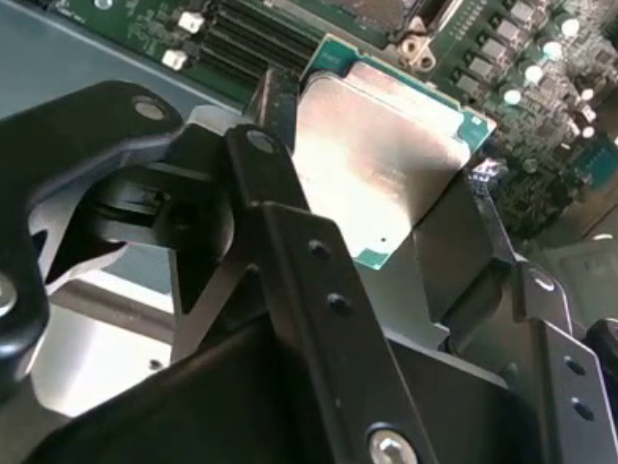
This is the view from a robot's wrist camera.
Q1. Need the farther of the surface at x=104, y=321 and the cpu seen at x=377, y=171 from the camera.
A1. surface at x=104, y=321

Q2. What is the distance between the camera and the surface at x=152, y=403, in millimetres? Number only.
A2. 64

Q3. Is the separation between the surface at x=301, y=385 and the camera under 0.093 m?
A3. yes

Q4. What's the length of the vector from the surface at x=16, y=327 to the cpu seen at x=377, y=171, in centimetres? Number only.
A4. 10.2

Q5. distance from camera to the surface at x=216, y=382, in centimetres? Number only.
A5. 6.9

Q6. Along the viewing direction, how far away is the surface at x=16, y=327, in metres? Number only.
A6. 0.062

